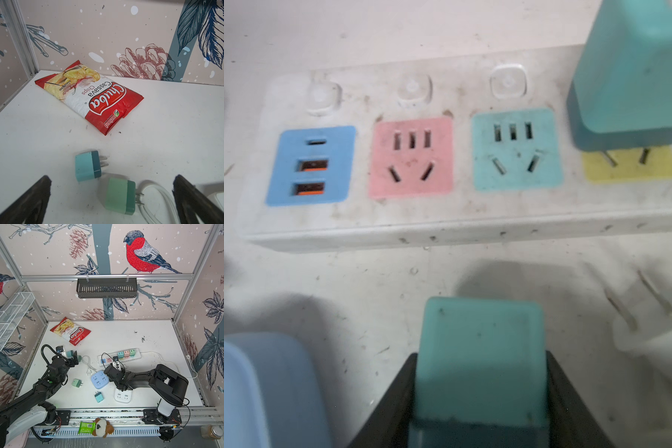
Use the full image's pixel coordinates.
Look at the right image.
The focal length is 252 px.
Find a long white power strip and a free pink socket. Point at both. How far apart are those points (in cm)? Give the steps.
Long white power strip: pixel (472, 229), depth ≈ 9.6 cm
Free pink socket: pixel (411, 157), depth ≈ 10.2 cm
Difference across the image ≈ 3.7 cm
Depth difference = 10.2 - 9.6 = 0.6 cm
Total distance = √(difference across the image² + depth difference²) = √(3.7² + 0.6²) = 3.7 cm
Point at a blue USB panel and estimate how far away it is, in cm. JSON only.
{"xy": [310, 164], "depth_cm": 10.9}
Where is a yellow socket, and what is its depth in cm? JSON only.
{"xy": [629, 168], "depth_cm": 9.5}
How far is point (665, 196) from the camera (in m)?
0.091
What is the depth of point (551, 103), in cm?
10.5
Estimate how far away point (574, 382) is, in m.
0.102
